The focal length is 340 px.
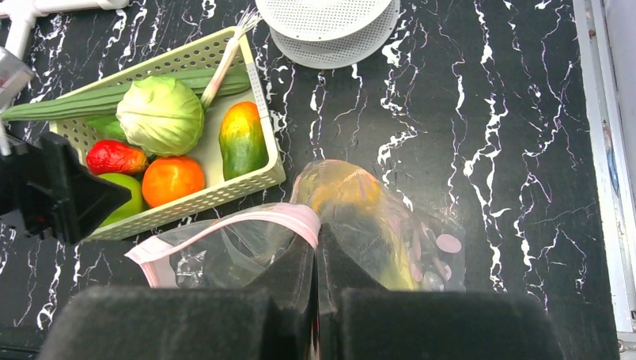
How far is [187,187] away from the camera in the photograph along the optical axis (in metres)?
0.443

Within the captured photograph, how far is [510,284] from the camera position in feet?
1.265

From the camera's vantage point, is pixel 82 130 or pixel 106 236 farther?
pixel 82 130

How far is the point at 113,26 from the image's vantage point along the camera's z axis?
1.979 ft

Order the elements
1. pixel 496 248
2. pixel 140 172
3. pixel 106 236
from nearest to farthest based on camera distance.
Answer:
pixel 496 248
pixel 106 236
pixel 140 172

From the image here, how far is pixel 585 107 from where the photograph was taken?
0.417m

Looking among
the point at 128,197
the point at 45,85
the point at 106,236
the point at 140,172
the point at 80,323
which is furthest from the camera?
the point at 45,85

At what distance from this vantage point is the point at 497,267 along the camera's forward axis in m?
0.393

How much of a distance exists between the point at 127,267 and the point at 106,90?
24.6 cm

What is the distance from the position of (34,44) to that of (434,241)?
2.518 feet

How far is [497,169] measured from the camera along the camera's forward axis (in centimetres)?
42.0

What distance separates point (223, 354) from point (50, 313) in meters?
0.623

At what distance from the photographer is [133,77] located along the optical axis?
0.467 metres

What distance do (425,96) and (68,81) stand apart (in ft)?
1.947

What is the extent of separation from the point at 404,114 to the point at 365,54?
0.107 metres

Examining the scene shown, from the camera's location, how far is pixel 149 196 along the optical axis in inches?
17.47

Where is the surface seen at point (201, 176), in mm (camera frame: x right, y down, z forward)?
(-157, -4, 463)

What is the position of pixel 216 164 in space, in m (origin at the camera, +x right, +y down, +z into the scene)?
(-0.144, -0.021, 0.487)

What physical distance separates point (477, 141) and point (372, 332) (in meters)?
0.451

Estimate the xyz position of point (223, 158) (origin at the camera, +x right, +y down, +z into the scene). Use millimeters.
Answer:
(-122, -28, 446)

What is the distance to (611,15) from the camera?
0.443 meters

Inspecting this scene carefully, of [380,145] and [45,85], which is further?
[45,85]

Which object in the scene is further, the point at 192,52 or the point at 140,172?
the point at 140,172
